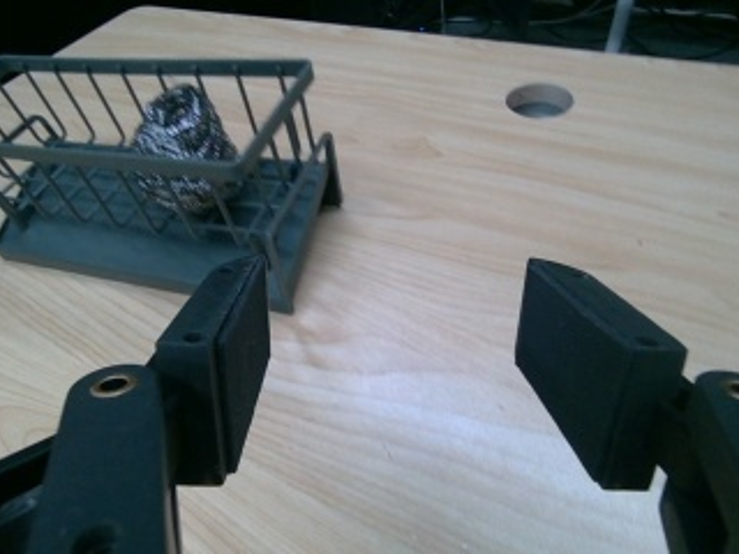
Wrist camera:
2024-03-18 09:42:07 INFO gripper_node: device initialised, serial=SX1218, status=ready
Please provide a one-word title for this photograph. Workspace
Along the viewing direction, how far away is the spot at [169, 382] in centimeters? 6.9 cm
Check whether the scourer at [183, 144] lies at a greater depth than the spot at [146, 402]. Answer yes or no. Yes
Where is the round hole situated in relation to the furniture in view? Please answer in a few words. In the wooden tabletop.
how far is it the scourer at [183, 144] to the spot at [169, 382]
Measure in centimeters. 20.4 cm
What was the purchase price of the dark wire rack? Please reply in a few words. The photo cannot show that.
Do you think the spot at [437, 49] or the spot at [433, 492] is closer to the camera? The spot at [433, 492]
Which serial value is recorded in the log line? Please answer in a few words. SX1218
